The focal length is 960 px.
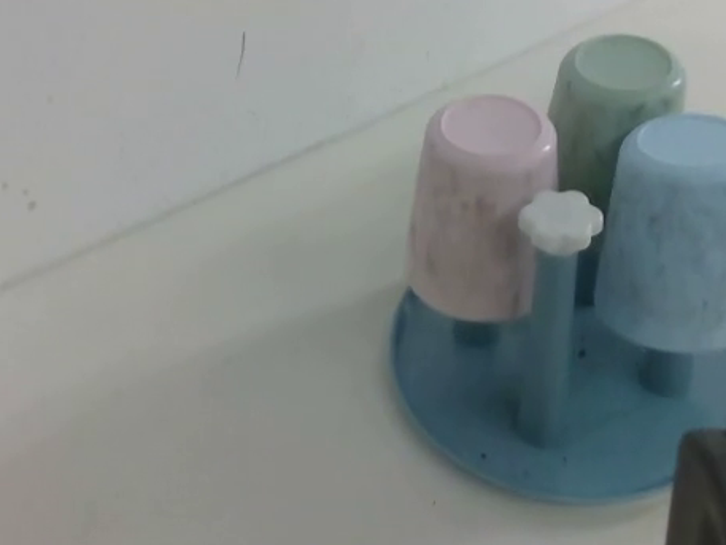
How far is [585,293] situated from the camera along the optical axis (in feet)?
1.75

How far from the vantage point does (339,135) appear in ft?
2.26

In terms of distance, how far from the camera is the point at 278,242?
0.62 m

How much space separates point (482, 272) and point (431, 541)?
128mm

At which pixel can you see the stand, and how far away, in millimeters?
[583,459], 474 millimeters

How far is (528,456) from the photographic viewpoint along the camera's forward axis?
47.8 cm

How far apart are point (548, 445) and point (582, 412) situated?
29mm

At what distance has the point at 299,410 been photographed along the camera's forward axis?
51.5cm

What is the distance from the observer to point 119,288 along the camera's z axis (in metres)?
0.59

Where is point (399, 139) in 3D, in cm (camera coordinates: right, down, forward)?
(2.6, -9.6, 68.9)

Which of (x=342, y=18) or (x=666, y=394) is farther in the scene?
(x=342, y=18)

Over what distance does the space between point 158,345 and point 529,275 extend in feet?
0.75

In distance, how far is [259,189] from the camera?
657 mm

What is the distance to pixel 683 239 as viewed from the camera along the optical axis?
0.41 meters

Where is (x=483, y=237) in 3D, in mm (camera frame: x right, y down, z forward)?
(55, -16, 435)

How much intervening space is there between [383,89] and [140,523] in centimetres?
35.6

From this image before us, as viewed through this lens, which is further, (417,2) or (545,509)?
(417,2)

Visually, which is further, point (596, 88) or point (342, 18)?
point (342, 18)
